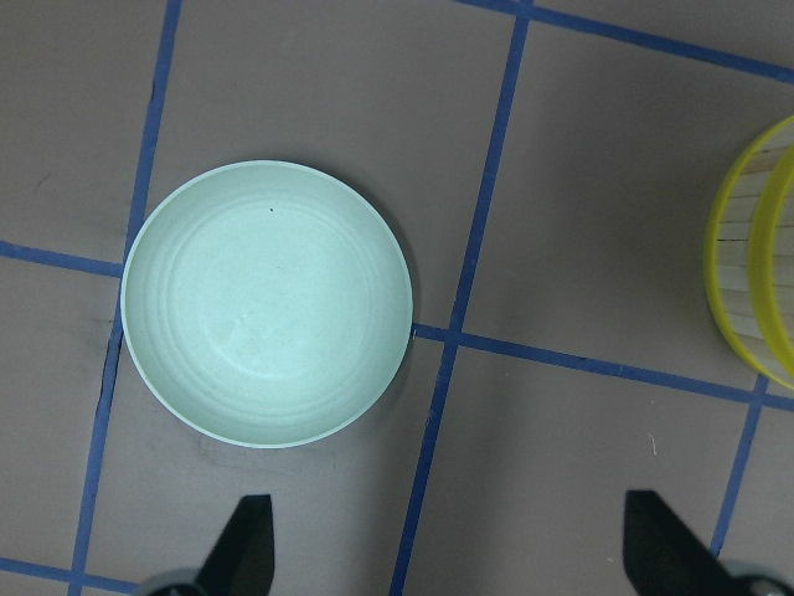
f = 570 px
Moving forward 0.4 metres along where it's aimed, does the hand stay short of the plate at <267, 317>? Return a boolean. False
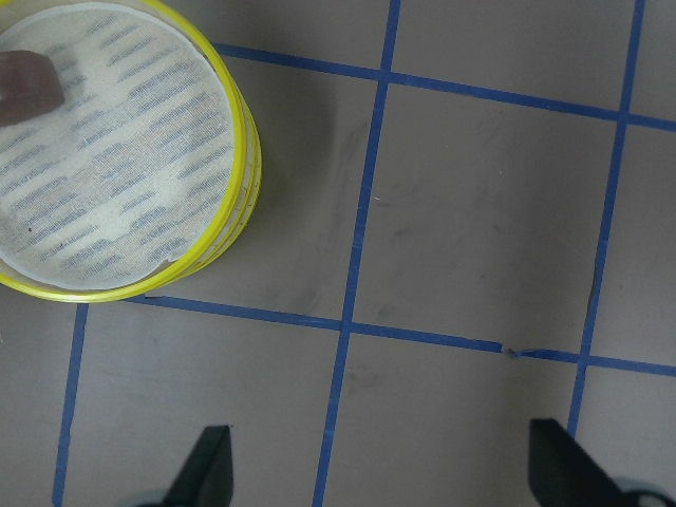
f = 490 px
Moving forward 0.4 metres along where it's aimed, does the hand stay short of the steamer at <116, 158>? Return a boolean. False
